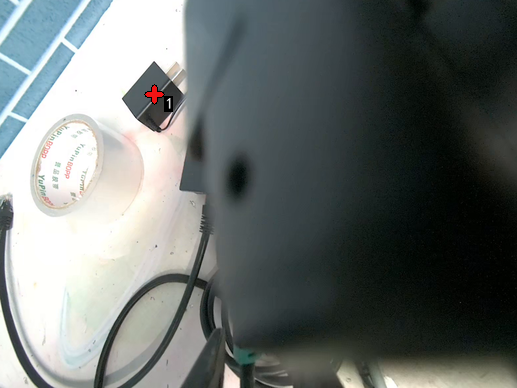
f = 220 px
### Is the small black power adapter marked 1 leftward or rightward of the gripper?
Left

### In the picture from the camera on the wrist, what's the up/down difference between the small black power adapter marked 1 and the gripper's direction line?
Up: 3.2 in

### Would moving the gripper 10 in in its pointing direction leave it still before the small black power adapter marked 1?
No

